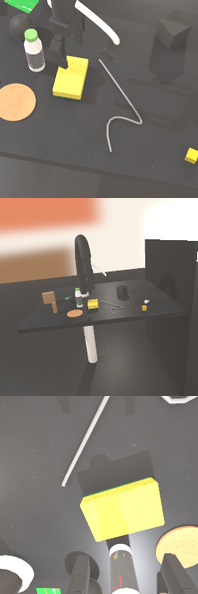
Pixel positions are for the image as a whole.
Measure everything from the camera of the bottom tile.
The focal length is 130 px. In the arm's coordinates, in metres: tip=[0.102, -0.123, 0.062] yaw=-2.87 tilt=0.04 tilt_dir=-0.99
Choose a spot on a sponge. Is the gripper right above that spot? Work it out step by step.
Sponge: pixel (124, 509)
Going straight down, the gripper lands at: (118, 515)
Gap right in the image ≈ 0.007 m
Gap up in the image ≈ 0.010 m
Image right, in the arm's axes = (cos(yaw), sin(yaw)) = (cos(-2.87), sin(-2.87)) = (-0.963, -0.268)
Image up, in the arm's axes = (-sin(yaw), cos(yaw)) = (0.268, -0.963)
Move = gap right * image right + gap up * image up = 0.007 * (-0.963, -0.268) + 0.010 * (0.268, -0.963) = (-0.004, -0.012) m
Target = tip + move = (0.102, -0.123) + (-0.004, -0.012) = (0.098, -0.135) m
Length of the move = sqrt((-0.004)^2 + (-0.012)^2) = 0.013 m
Lined up (within 0.02 m)? 0.013 < 0.02, so yes
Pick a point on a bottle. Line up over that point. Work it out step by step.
Bottle: pixel (124, 584)
Going straight down, the gripper lands at: (118, 515)
Gap right in the image ≈ 0.005 m
Gap up in the image ≈ -0.081 m
Image right, in the arm's axes = (cos(yaw), sin(yaw)) = (cos(-2.87), sin(-2.87)) = (-0.963, -0.268)
Image up, in the arm's axes = (-sin(yaw), cos(yaw)) = (0.268, -0.963)
Move = gap right * image right + gap up * image up = 0.005 * (-0.963, -0.268) + (-0.081) * (0.268, -0.963) = (-0.027, 0.077) m
Target = tip + move = (0.102, -0.123) + (-0.027, 0.077) = (0.075, -0.046) m
Length of the move = sqrt((-0.027)^2 + 0.077^2) = 0.082 m
Lined up before the move (within 0.02 m)? 0.082 >= 0.02, so no
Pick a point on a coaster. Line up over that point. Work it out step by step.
Coaster: pixel (185, 545)
Going straight down, the gripper lands at: (118, 515)
Gap right in the image ≈ 0.130 m
Gap up in the image ≈ -0.083 m
Image right, in the arm's axes = (cos(yaw), sin(yaw)) = (cos(-2.87), sin(-2.87)) = (-0.963, -0.268)
Image up, in the arm's axes = (-sin(yaw), cos(yaw)) = (0.268, -0.963)
Move = gap right * image right + gap up * image up = 0.130 * (-0.963, -0.268) + (-0.083) * (0.268, -0.963) = (-0.147, 0.045) m
Target = tip + move = (0.102, -0.123) + (-0.147, 0.045) = (-0.045, -0.078) m
Length of the move = sqrt((-0.147)^2 + 0.045^2) = 0.154 m
Lined up before the move (within 0.02 m)? 0.154 >= 0.02, so no
